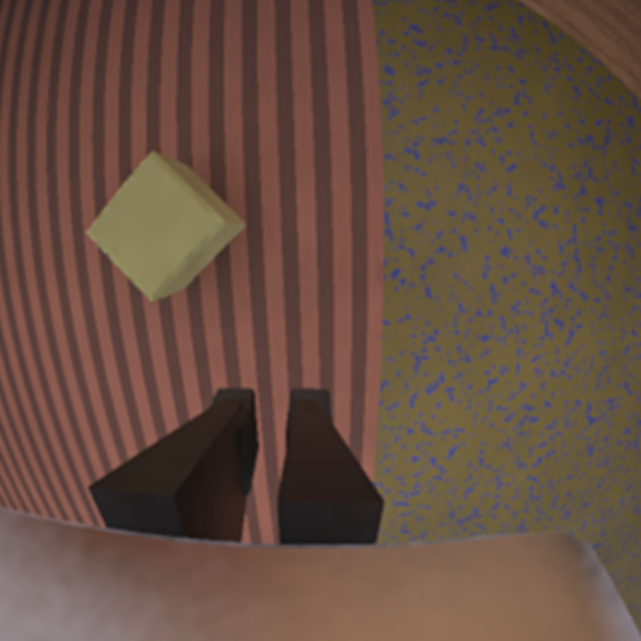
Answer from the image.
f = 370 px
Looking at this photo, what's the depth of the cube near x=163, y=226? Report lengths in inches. 3.7 in
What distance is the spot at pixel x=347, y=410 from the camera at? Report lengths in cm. 14.2 cm
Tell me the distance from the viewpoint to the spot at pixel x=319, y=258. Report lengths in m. 0.129 m
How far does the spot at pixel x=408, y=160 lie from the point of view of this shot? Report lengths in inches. 4.8 in
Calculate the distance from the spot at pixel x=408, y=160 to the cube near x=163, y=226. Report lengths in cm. 8.3 cm
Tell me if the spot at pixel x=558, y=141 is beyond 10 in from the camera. No
